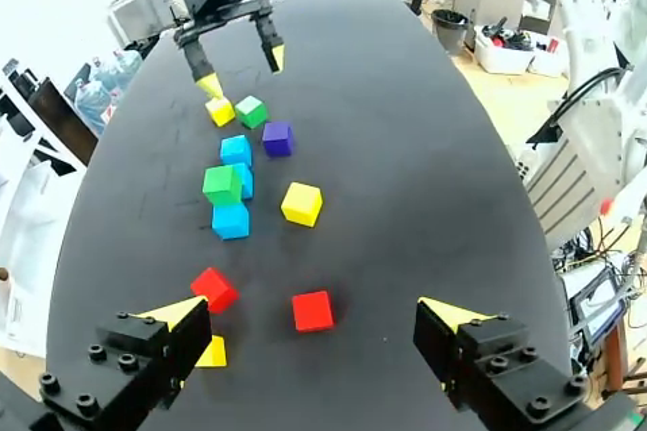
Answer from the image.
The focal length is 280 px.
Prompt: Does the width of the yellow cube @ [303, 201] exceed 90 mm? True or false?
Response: False.

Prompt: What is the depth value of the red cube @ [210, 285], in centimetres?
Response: 24.6 cm.

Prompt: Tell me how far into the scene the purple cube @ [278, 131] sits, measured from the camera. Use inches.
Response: 13.0 in.

